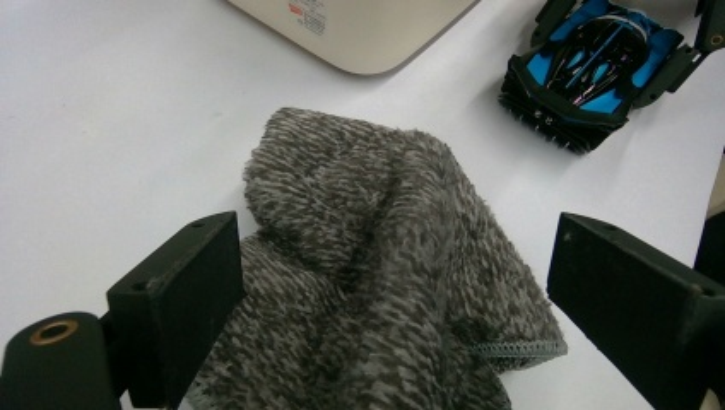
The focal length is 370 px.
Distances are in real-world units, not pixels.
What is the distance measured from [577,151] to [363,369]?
0.196 meters

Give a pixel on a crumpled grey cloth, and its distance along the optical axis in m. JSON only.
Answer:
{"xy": [377, 205], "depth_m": 0.133}

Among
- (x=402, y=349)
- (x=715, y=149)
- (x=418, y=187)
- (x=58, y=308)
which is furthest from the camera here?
(x=715, y=149)

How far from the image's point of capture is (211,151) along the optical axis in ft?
0.665

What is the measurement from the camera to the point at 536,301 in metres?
0.133

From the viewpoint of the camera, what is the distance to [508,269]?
136mm

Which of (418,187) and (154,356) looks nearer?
(154,356)

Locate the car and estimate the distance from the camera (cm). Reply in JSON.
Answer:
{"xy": [599, 72], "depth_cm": 20.8}

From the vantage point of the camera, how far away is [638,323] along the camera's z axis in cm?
7.2

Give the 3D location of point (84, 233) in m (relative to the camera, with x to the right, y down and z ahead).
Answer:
(-0.134, 0.013, 0.177)

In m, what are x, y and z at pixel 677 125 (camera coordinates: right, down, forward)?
(0.198, -0.050, 0.232)

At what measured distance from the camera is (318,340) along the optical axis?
11.7 centimetres

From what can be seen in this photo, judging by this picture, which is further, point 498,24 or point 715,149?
point 498,24

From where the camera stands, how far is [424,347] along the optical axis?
83mm

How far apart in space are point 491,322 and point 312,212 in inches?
2.91

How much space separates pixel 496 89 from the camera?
0.237m

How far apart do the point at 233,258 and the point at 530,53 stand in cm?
20.7

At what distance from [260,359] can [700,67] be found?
336mm

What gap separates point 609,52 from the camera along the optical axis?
21.3 centimetres
